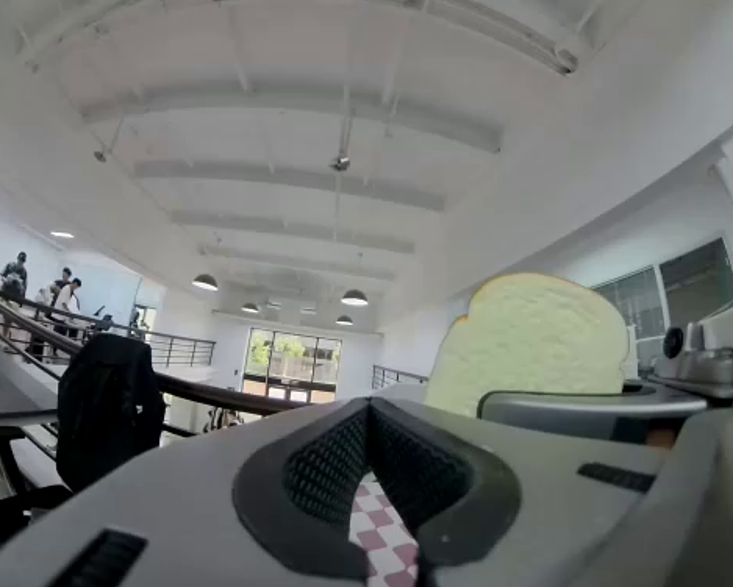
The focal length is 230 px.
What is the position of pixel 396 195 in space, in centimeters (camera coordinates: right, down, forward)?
(38.6, -126.7, 289.6)

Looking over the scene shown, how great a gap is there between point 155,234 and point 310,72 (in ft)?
13.925

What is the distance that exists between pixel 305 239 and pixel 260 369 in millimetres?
3759

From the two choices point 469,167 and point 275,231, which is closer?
point 469,167

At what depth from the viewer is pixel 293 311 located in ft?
19.252

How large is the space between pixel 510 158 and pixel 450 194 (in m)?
0.873

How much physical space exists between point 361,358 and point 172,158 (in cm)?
542.7

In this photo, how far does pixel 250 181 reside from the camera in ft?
8.950

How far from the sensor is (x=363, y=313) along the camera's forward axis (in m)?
6.002

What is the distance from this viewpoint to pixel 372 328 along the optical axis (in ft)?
19.645

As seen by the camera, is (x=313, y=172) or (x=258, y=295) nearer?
(x=313, y=172)

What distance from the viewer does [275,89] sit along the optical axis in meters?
1.610

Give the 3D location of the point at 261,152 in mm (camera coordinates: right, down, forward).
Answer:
(-1218, -1643, 2352)

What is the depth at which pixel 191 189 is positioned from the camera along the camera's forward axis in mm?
2904

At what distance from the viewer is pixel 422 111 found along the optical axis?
1.744 metres

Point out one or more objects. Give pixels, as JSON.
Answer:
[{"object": "bread", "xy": [544, 342]}]

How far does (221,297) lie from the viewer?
562.0cm

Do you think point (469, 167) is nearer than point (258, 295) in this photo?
Yes
